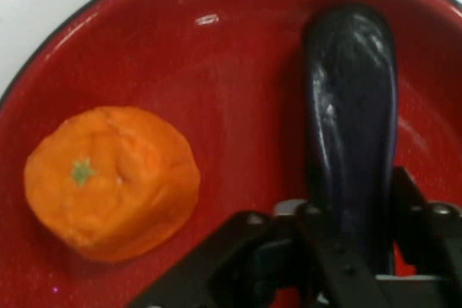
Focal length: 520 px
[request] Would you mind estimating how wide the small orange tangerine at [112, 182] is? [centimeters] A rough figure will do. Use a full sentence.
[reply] The real-world width of the small orange tangerine at [112, 182] is close to 6 cm.
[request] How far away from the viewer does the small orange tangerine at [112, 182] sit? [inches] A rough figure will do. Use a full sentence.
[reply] The camera sees the small orange tangerine at [112, 182] at a depth of 8 in.
